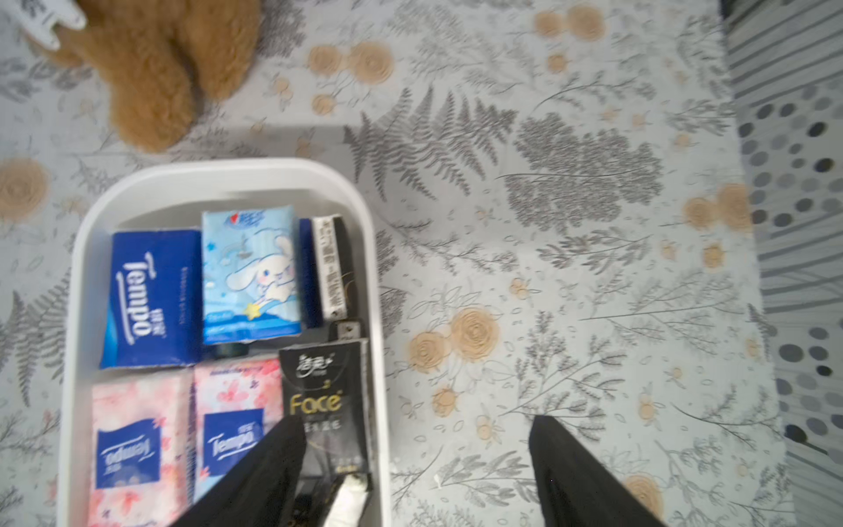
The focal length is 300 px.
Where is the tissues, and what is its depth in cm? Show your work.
Location: (153, 297)
Opposite edges: (150, 231), (152, 366)
Size in pixels = √((152 − 150)² + (366 − 231)²) = 135 px
Physical size ≈ 7.0 cm
Distance = focal length × physical size ÷ size in pixels = 300 × 7.0 ÷ 135 = 15.6 cm
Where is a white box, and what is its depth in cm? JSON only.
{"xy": [228, 174], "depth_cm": 17.6}
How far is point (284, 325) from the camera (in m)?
0.170
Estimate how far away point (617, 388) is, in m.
0.245
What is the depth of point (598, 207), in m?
0.265
